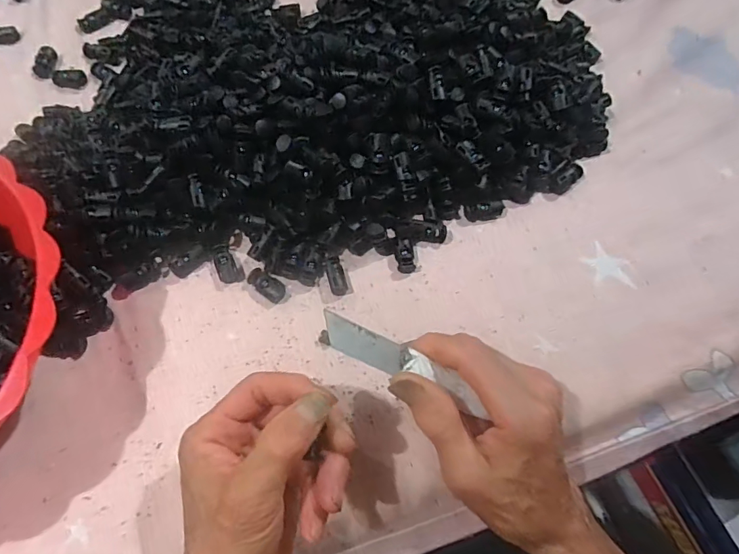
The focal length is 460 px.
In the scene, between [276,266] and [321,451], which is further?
[276,266]

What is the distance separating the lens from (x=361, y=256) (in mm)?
336

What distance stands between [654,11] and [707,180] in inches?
7.28

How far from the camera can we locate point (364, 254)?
1.105ft

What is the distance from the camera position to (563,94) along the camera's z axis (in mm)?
356

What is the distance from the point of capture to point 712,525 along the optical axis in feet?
1.433

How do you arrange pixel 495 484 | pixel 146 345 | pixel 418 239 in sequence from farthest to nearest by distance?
pixel 418 239
pixel 146 345
pixel 495 484

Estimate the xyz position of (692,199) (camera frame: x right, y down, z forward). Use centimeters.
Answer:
(24.5, -6.0, 37.4)

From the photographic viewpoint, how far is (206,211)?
312mm

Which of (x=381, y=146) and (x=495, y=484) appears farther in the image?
(x=381, y=146)

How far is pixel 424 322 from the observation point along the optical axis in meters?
0.320

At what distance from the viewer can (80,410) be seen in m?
0.281

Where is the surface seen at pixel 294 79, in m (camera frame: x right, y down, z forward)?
(-0.053, -0.139, 0.322)

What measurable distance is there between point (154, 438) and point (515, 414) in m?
0.212

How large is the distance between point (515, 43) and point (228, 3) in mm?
231

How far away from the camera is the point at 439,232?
340 millimetres

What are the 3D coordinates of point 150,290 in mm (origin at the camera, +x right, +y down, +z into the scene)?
(-154, 9, 315)

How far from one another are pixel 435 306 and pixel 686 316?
0.168 m

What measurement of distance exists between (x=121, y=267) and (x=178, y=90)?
0.433 ft

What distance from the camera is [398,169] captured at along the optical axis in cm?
32.1

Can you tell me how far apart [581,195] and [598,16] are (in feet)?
0.677

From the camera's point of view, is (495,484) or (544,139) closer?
(495,484)

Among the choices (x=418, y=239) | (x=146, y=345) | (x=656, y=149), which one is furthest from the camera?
(x=656, y=149)
